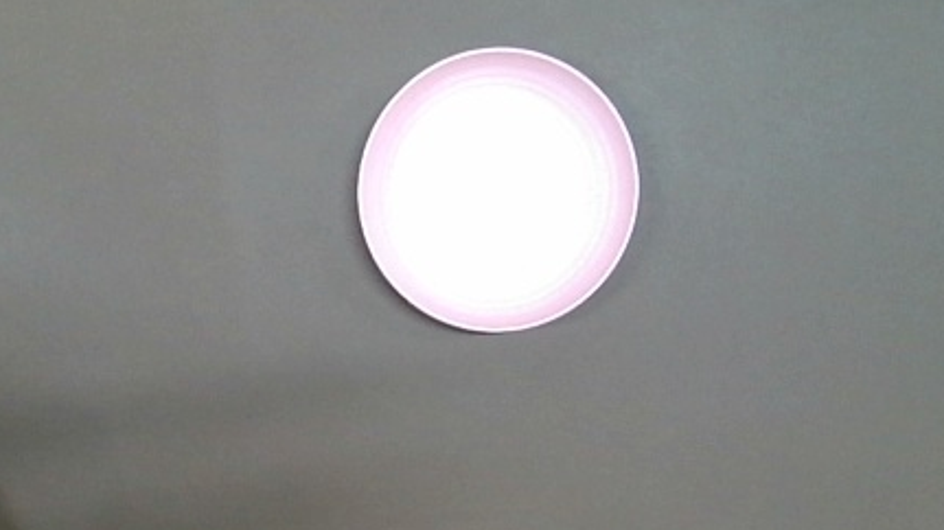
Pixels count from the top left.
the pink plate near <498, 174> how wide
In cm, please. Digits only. 19.7
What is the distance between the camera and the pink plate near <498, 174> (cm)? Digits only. 60.8
